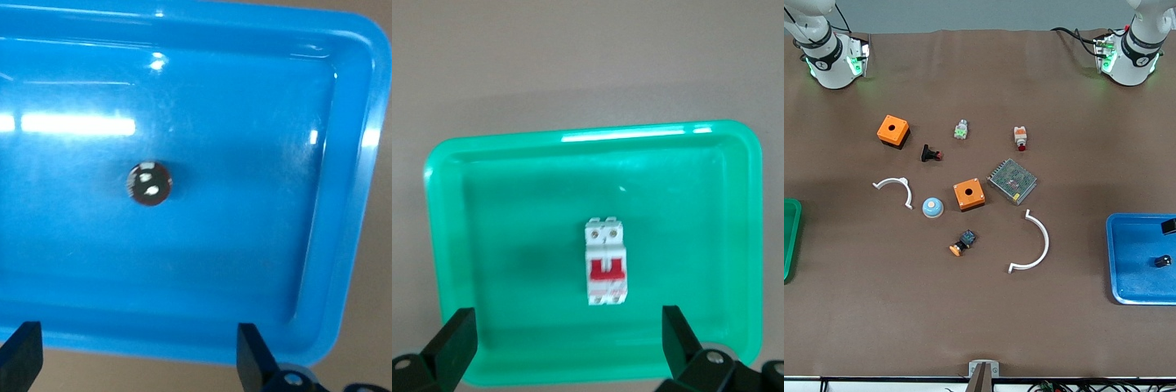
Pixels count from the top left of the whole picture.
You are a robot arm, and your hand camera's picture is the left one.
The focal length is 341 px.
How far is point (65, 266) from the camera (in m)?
0.293
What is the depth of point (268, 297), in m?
0.294
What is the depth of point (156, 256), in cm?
29.0
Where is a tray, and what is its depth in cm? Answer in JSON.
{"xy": [36, 228], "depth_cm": 28.7}
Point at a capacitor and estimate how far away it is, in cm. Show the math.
Location: (150, 183)
Opposite edges: (135, 200), (165, 168)
Size in the image = √((165 - 135)² + (200 - 168)²) = 44 px
Real size ≈ 3.0 cm
Depth = focal length · real size / size in the image = 341 · 3.0 / 44 = 23.2 cm
